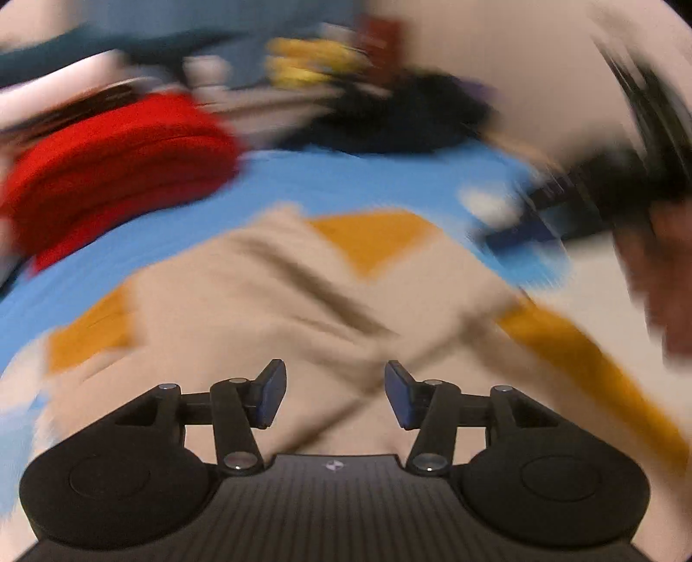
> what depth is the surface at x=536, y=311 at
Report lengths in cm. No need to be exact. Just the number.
34
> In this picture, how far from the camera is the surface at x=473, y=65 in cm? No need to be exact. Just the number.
122
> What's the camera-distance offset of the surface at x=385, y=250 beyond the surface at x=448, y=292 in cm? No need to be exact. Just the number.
7
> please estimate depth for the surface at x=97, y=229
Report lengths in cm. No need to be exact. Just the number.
53
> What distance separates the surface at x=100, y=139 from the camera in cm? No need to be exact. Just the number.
42
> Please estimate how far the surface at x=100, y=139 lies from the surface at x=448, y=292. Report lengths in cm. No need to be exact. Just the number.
64
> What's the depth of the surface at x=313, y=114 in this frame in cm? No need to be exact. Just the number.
117
